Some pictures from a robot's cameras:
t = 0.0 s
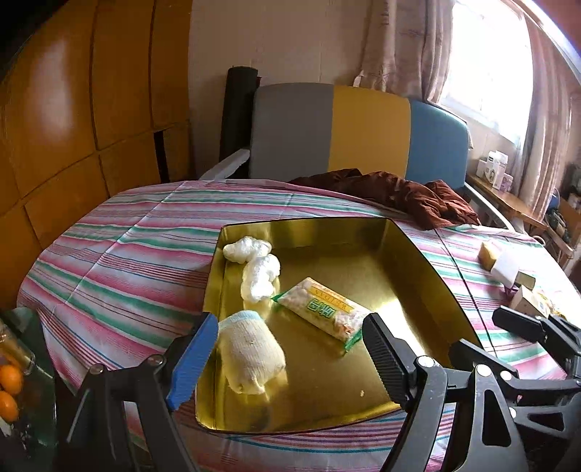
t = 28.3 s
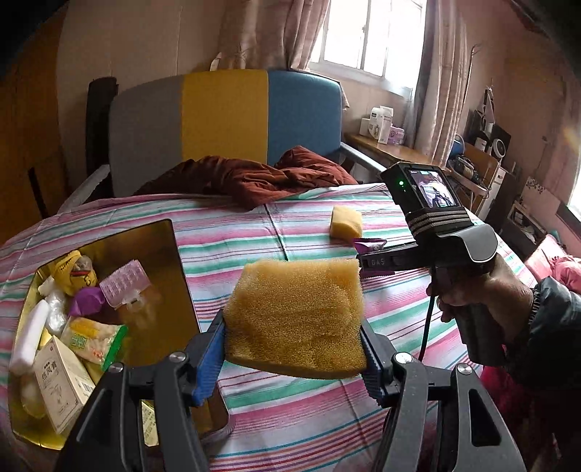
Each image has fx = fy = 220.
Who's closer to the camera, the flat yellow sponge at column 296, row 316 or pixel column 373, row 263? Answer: flat yellow sponge at column 296, row 316
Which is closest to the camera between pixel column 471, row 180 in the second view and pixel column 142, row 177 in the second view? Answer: pixel column 142, row 177 in the second view
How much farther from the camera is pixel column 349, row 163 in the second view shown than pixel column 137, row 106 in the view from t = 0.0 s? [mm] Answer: 670
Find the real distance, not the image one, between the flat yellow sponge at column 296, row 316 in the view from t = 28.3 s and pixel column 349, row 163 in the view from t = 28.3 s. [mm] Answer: 1446
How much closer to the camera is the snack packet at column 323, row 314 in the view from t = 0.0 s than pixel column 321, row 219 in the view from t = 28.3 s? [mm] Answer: 191
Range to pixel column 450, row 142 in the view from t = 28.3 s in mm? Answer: 1219
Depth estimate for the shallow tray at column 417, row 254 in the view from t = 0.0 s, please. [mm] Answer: 277
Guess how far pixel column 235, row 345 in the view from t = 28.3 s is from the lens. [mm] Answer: 97
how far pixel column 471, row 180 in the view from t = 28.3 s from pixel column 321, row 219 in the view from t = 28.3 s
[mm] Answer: 1695
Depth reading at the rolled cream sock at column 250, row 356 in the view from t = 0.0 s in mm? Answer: 169
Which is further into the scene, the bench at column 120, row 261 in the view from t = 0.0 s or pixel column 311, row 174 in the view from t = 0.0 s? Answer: pixel column 311, row 174 in the view from t = 0.0 s
